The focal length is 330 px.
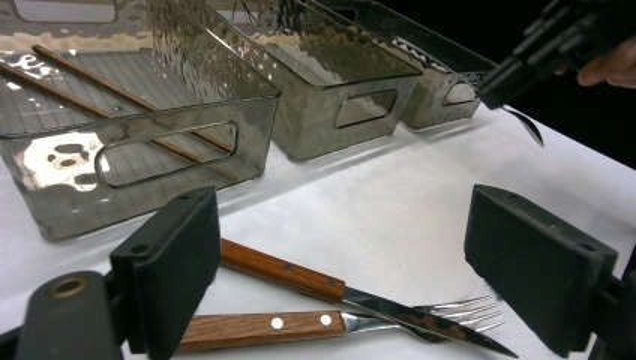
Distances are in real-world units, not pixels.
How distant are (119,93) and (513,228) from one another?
33.8cm

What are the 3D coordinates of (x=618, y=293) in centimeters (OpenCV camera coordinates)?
(5.9, 2.2, 6.3)

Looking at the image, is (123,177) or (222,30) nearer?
(123,177)

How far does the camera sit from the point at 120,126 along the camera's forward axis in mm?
166

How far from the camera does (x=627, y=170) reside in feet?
1.542

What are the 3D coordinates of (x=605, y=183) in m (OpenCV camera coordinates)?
(0.373, 0.004, 0.419)

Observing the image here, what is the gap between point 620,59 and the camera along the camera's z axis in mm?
238

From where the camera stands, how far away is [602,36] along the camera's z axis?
0.226m

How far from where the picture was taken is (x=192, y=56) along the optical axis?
0.313 meters

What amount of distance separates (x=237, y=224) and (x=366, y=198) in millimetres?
114

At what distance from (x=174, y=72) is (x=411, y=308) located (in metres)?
0.332

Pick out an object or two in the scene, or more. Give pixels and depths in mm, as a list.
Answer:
- knife [300, 275]: 196 mm

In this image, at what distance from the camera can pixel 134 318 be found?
0.063 m

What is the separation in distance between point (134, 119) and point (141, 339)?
0.135m

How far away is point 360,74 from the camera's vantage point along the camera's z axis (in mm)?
403

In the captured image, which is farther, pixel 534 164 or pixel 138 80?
pixel 534 164

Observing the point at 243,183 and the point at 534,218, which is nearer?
the point at 534,218

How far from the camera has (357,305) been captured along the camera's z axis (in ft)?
0.632
